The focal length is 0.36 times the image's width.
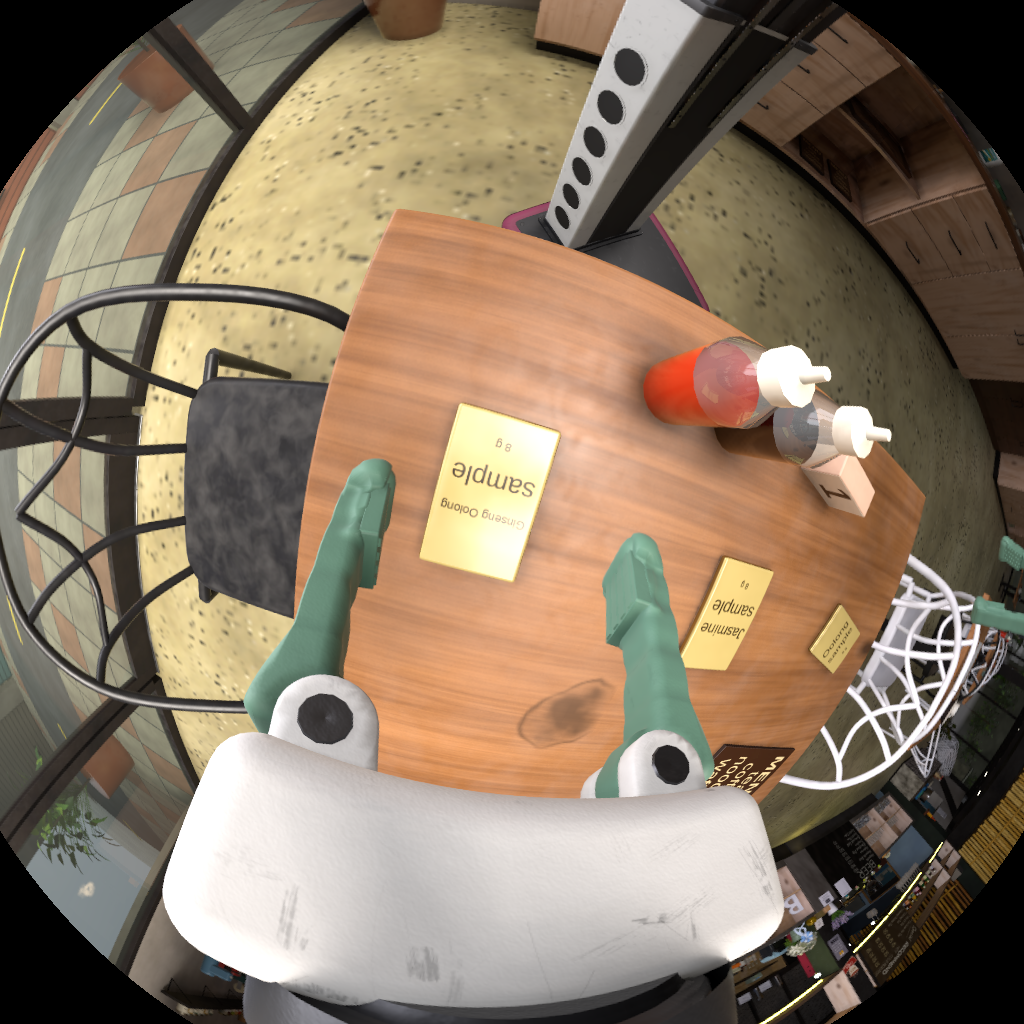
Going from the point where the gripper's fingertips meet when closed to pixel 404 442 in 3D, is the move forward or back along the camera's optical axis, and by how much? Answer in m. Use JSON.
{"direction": "forward", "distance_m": 0.096}

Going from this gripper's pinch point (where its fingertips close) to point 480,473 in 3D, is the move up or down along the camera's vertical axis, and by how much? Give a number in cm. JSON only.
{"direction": "up", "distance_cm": 3.2}

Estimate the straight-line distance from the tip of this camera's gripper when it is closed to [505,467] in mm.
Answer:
104

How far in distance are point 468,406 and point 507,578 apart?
0.119 metres

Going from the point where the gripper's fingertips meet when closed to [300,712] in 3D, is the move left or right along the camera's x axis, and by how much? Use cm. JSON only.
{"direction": "left", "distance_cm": 3.2}

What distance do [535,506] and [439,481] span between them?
65 millimetres

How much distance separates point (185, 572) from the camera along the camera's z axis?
50.3 centimetres

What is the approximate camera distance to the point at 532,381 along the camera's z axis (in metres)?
0.230

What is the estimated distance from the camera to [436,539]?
0.240 m

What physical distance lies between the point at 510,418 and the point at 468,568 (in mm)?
104

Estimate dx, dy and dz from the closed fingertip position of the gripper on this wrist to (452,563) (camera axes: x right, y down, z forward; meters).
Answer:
(-0.039, 0.028, 0.109)

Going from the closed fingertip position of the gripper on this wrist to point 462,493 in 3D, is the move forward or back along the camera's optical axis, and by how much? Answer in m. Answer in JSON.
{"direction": "forward", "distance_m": 0.099}

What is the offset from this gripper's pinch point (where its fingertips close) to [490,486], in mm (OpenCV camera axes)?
(-12, -24, 99)

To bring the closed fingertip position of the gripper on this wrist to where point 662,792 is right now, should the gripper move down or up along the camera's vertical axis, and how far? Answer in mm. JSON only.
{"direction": "down", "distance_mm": 45}

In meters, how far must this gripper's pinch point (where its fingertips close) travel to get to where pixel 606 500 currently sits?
0.136

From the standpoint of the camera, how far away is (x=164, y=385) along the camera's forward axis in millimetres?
380

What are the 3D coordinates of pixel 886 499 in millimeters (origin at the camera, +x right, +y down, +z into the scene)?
(470, -16, 282)

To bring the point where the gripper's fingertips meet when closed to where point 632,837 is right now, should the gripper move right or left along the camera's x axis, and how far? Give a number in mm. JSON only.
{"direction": "right", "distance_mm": 18}

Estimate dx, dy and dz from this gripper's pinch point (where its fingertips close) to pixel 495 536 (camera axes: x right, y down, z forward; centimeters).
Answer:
(-0.9, 0.9, 10.7)

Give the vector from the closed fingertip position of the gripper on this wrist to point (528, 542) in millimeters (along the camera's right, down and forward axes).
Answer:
(13, 14, 118)
